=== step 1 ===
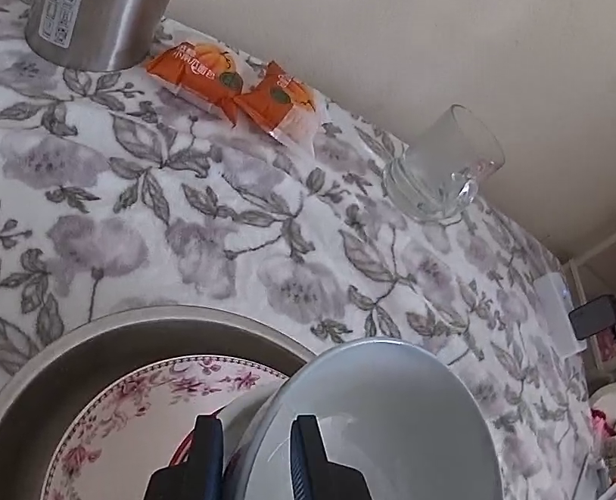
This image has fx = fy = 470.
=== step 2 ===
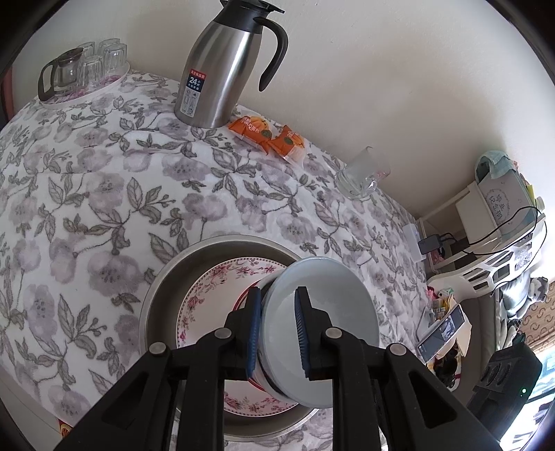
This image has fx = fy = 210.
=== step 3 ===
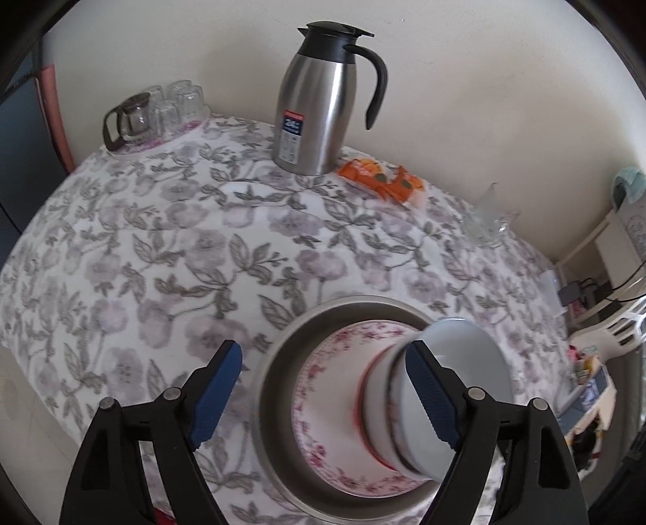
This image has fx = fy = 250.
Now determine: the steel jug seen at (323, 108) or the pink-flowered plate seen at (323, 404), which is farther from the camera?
The steel jug.
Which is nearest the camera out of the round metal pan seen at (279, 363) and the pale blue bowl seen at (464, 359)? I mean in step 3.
The pale blue bowl.
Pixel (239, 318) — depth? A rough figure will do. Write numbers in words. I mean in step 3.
Twenty-seven centimetres.
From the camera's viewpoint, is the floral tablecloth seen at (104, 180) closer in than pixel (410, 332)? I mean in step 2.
Yes.
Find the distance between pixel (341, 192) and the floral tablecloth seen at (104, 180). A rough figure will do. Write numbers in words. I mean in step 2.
Forty-seven centimetres.
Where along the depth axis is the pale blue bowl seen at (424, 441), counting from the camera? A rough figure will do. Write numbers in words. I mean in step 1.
Sixteen centimetres.
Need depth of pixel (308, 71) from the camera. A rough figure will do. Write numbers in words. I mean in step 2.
Thirty-seven centimetres.
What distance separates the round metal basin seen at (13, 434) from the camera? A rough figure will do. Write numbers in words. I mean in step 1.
Fifteen centimetres.
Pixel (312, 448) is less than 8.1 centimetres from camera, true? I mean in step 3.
No.
